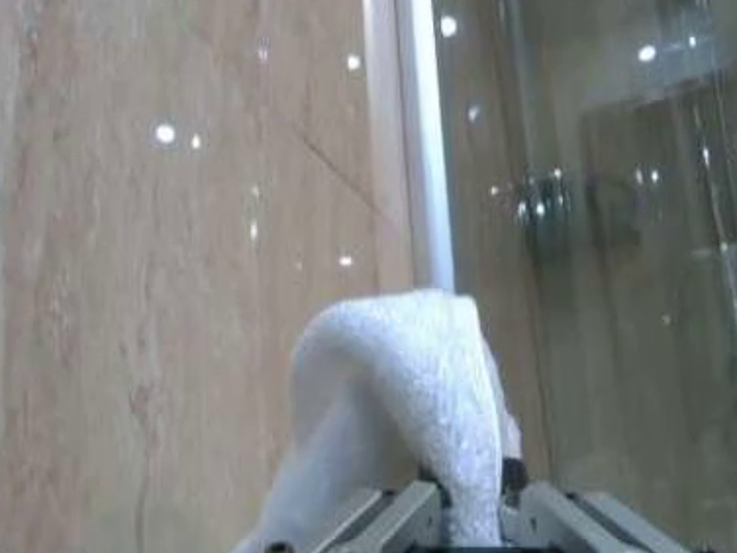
When the surface at (479, 157) and the towel located at (389, 416) are compared by distance to the camera, the closer is the towel located at (389, 416).
When the surface at (42, 157) and the surface at (153, 297) are compared by distance to the camera, the closer is the surface at (42, 157).
When the surface at (479, 459) and the surface at (263, 67) are compared by distance to the camera, the closer is the surface at (479, 459).
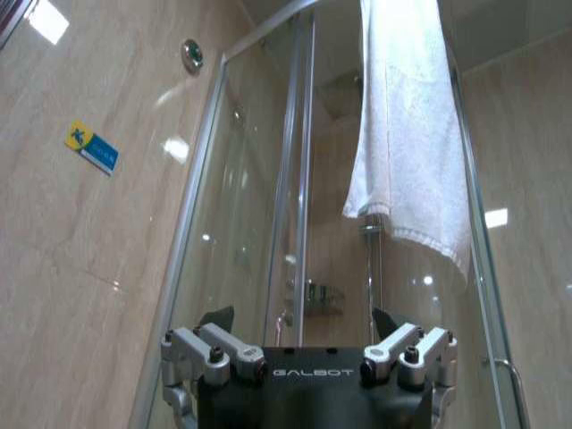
When the surface at (320, 273) and the hanging towel located at (407, 126) are compared by distance to the camera, the closer is the hanging towel located at (407, 126).
When the surface at (251, 46) and the surface at (487, 119) are compared by distance to the camera, the closer is the surface at (251, 46).
When the surface at (178, 105) and the surface at (93, 33) are compared by distance to the camera, the closer is the surface at (93, 33).
